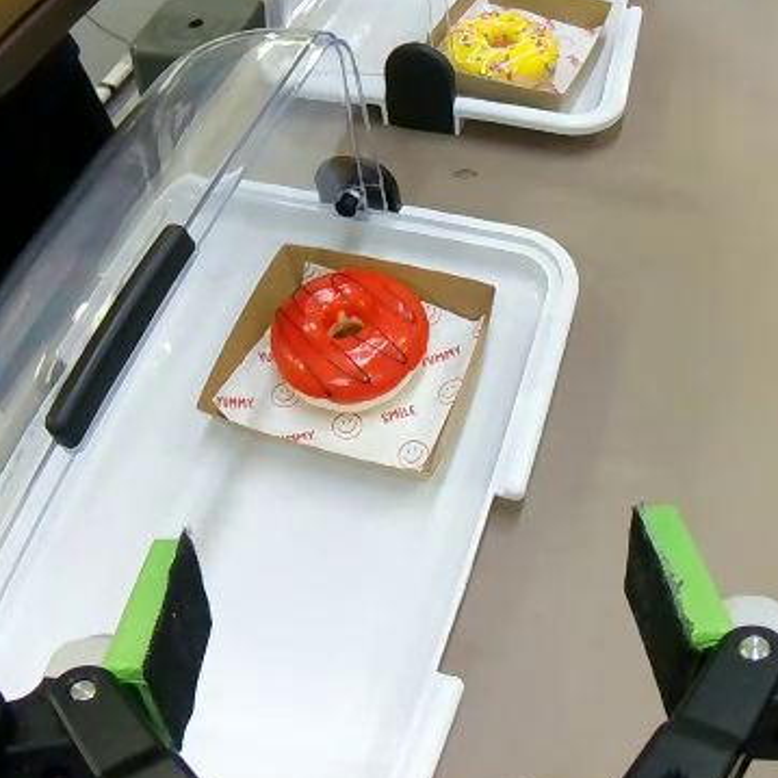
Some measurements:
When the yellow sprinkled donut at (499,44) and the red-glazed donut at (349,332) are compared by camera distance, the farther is the yellow sprinkled donut.
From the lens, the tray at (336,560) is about 16 inches away.
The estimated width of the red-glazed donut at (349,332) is 4 inches.
